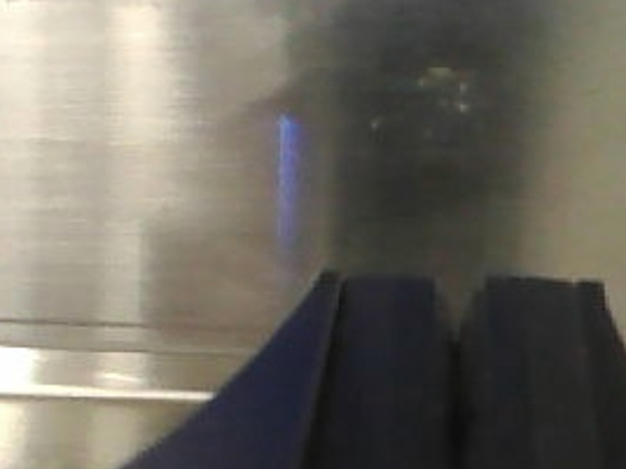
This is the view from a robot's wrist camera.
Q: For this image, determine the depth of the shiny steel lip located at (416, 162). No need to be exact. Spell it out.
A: eight inches
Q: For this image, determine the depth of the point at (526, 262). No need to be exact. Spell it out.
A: seven inches
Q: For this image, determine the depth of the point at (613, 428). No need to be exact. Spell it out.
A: four inches
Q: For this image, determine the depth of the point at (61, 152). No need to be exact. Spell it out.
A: eight inches
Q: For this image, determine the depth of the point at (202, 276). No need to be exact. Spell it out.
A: eight inches
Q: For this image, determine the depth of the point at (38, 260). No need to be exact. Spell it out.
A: eight inches
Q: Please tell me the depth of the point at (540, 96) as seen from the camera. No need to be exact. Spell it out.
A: seven inches
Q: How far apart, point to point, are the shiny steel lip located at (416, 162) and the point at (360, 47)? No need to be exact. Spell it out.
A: one inch
